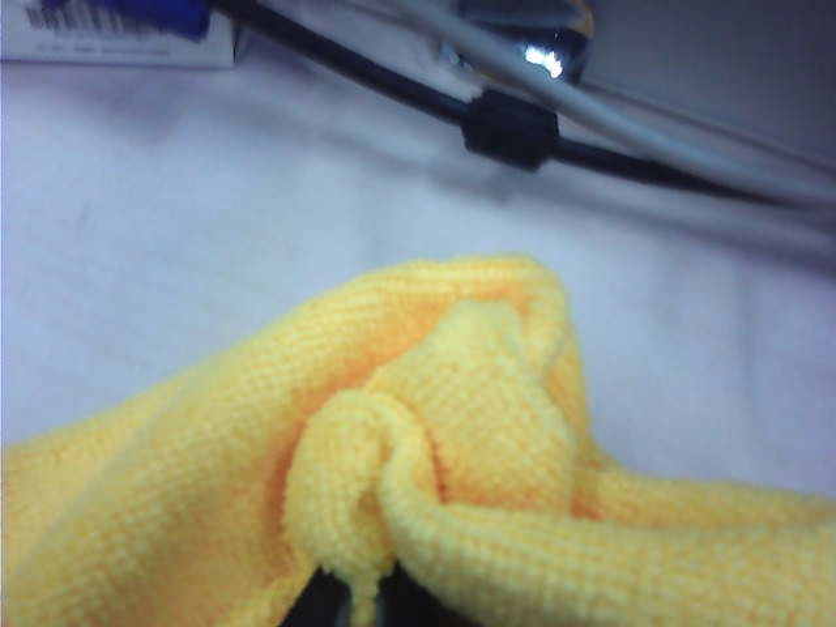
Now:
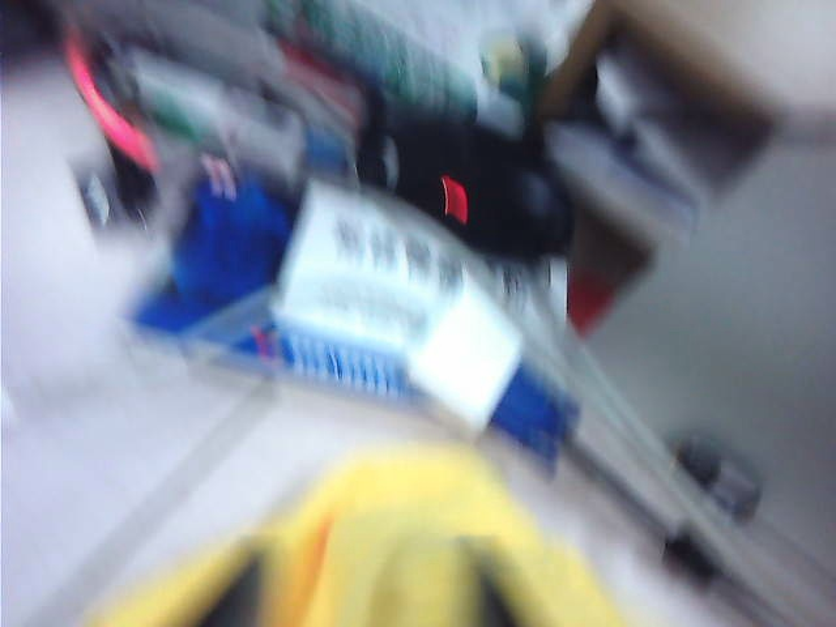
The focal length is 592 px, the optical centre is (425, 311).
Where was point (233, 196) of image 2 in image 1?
out of view
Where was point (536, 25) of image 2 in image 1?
out of view
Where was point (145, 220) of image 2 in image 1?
out of view
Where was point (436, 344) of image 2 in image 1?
out of view
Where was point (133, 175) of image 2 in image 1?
out of view
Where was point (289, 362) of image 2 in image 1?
out of view
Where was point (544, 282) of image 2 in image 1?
out of view
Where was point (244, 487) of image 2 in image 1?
out of view
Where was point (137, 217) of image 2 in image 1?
out of view
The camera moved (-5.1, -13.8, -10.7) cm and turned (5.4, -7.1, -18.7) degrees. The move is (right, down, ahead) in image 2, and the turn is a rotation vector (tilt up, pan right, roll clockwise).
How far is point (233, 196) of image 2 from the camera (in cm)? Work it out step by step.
In image 1: out of view, so can't triangulate
Depth ≈ 28.8 cm
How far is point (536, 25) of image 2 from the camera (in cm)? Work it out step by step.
In image 1: out of view, so can't triangulate
Depth ≈ 32.6 cm
